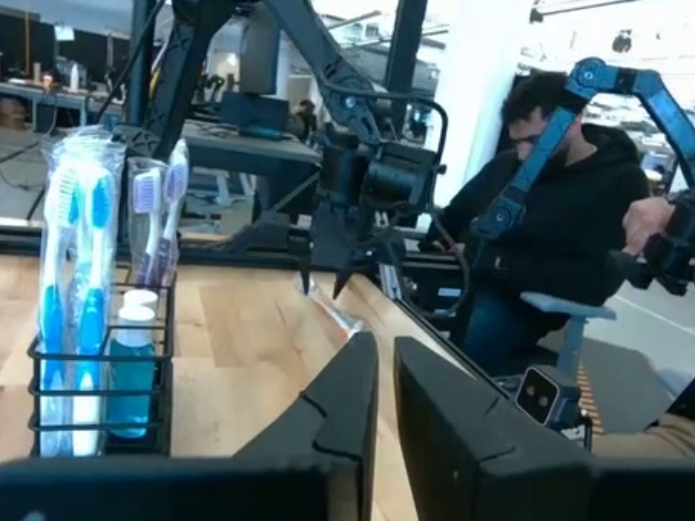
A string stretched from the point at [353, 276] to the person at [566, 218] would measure 0.74 metres.
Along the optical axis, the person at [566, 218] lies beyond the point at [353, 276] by 0.50 metres.
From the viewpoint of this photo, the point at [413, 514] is 0.32 metres away.
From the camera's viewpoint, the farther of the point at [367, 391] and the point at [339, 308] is the point at [339, 308].
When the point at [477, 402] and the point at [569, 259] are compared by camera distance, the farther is the point at [569, 259].
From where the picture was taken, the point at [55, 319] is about 0.26 metres away.
